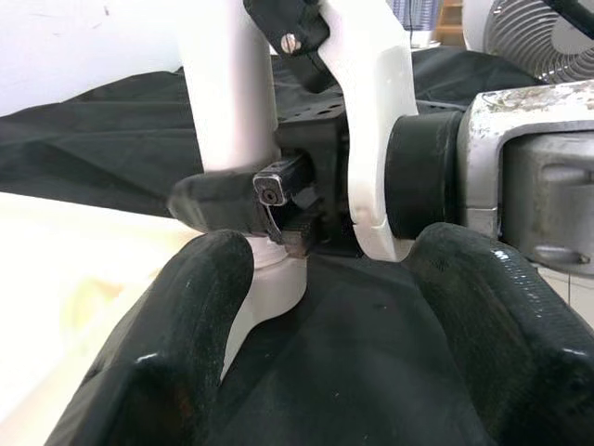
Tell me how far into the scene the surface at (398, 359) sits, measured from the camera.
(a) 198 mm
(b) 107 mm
(a) 198 mm
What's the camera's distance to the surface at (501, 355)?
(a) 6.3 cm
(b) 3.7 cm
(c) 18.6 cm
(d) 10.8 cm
(a) 6.3 cm
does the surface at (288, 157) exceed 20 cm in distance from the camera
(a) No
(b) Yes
(a) No
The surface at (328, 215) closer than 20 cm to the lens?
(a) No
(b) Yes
(b) Yes
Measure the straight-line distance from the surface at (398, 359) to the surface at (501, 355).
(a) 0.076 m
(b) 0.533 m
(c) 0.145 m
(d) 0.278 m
(c) 0.145 m
